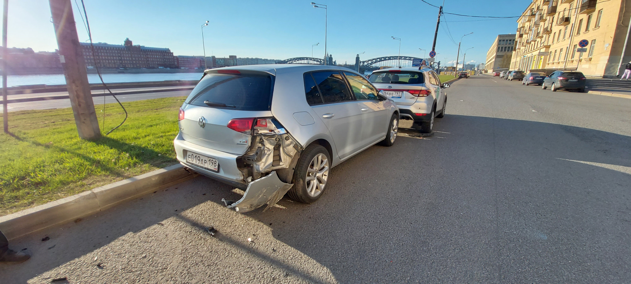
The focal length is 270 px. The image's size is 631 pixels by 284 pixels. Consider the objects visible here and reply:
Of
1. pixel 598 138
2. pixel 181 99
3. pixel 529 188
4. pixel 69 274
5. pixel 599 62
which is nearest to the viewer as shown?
pixel 69 274

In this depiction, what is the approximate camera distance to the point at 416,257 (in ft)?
7.65

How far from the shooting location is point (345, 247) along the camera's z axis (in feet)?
8.09

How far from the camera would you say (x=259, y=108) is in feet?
8.91

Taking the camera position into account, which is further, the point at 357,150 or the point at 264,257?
the point at 357,150

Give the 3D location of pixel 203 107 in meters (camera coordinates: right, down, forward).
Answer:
(-1.23, -0.38, 3.02)

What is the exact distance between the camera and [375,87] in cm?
481

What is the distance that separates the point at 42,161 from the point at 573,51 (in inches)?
1969

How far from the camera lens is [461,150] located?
5387mm

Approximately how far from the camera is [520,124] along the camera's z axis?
785 cm

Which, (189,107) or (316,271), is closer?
(316,271)

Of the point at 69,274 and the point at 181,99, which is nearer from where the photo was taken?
the point at 69,274

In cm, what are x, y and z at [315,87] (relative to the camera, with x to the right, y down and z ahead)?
(0, -67, 337)

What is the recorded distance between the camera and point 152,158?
4.15 m

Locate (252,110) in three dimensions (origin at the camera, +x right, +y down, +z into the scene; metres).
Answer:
(-0.63, -0.31, 2.71)

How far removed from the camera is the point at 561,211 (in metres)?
3.05

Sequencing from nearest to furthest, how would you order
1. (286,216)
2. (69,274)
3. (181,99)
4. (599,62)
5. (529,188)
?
(69,274), (286,216), (529,188), (181,99), (599,62)

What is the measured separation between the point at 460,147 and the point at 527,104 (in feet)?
30.4

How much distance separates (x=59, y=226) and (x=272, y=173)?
2.22m

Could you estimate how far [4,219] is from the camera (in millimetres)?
2523

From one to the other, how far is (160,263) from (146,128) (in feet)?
15.4

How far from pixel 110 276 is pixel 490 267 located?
3005mm

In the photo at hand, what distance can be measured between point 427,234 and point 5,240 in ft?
11.9
